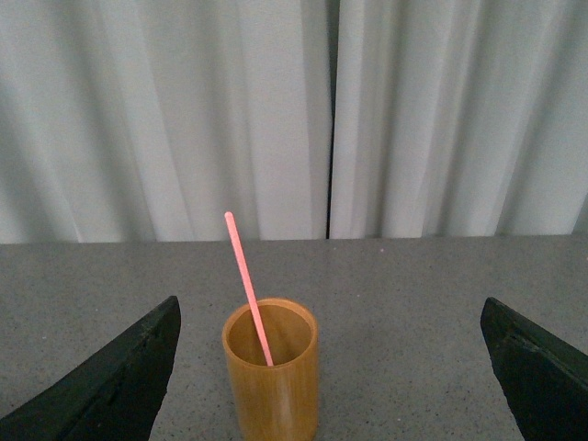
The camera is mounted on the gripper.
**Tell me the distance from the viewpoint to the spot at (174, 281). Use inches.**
22.3 inches.

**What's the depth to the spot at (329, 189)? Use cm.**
65.1 centimeters.

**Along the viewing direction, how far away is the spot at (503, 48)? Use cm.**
53.1 centimeters.

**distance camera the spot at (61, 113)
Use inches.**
21.9 inches.

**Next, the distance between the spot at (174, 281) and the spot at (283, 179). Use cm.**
23.8 centimeters.

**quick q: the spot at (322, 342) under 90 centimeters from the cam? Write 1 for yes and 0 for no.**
1

